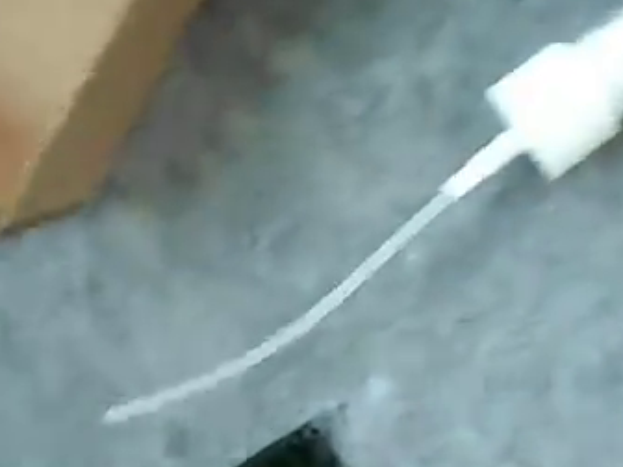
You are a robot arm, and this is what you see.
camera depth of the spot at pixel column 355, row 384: 20.6 cm
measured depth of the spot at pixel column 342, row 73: 19.3 cm
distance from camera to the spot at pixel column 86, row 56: 20.5 cm
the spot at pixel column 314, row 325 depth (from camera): 20.6 cm
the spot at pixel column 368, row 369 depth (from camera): 20.4 cm
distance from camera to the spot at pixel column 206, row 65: 20.0 cm
